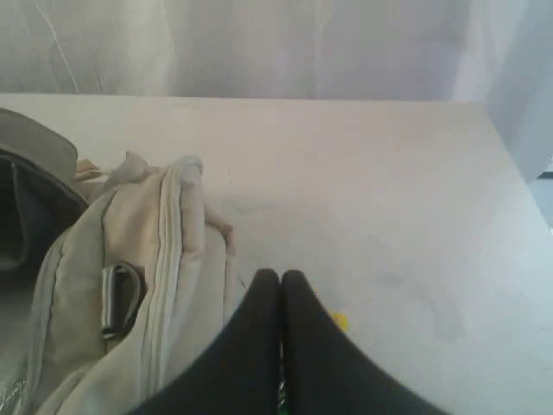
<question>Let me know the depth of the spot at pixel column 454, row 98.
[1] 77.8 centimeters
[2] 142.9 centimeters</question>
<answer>[1]</answer>
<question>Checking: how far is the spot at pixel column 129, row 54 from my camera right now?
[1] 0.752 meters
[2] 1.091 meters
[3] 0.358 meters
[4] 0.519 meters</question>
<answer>[1]</answer>
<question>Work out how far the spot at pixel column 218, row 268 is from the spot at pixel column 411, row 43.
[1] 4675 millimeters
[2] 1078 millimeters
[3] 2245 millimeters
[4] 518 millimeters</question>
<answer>[4]</answer>
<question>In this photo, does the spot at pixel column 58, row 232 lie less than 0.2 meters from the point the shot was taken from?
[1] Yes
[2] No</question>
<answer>[2]</answer>
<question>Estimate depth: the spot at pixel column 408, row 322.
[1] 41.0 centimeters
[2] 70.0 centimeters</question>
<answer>[1]</answer>
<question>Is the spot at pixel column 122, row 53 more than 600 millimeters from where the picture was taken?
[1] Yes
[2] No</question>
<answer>[1]</answer>
